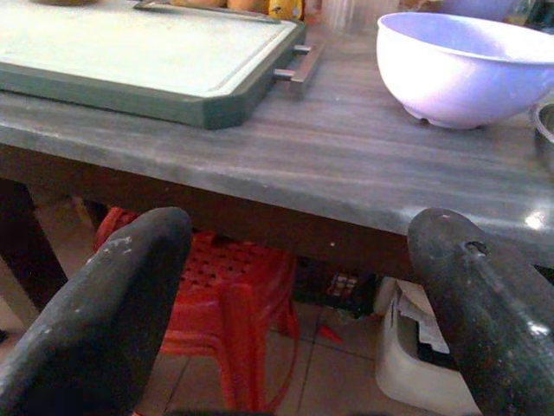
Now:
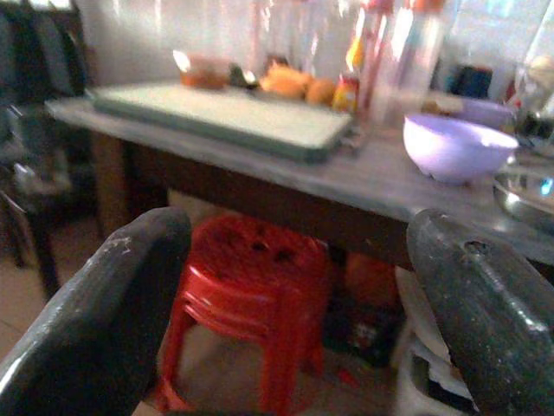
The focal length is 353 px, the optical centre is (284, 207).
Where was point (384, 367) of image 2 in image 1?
[369, 316]
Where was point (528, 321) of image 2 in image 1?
on the gripper
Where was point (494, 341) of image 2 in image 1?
on the gripper
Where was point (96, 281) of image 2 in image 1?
on the gripper
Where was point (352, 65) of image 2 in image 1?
out of view
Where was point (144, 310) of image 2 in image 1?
on the gripper
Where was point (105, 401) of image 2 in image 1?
on the gripper
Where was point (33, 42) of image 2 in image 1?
out of view
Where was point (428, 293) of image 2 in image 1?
on the gripper
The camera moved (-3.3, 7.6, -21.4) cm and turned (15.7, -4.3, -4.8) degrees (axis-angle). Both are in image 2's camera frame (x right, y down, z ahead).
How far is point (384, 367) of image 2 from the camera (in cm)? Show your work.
Match in image 1: (369, 316)
Lens distortion: small
Corrected for the turn = (369, 316) rotated by (-15.7, 4.3, 4.8) degrees = (397, 449)
Parallax in y = 449 - 367 = 82 px
Pixels from centre = 449 - 207 = 242 px
Depth = (focal length * move down - pixels from centre * move ahead) / parallax = (353 * 7.6 - 242 * (-21.4)) / 82 = (2682.8 - (-5178.8)) / 82 = 7861.6 / 82 = 95.9 cm
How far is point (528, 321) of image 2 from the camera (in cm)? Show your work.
Match in image 1: it moves with the camera, so can't triangulate
Estimated depth: about 5.8 cm
